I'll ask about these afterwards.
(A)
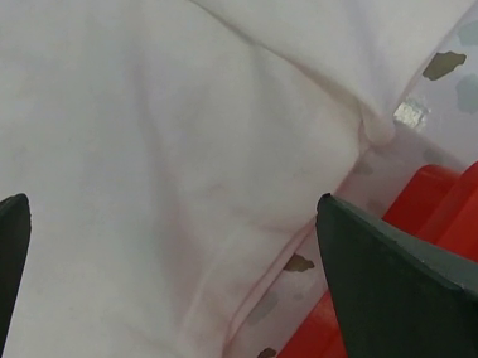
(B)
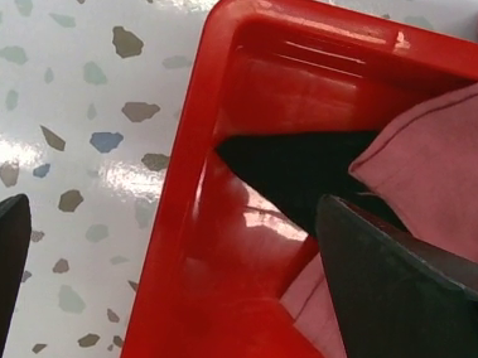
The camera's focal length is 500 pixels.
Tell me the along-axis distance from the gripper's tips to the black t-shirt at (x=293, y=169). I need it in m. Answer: 0.082 m
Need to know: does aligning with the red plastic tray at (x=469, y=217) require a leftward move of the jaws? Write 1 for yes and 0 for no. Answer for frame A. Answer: 0
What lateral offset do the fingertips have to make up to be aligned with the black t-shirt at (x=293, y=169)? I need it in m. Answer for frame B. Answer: Right 0.064 m
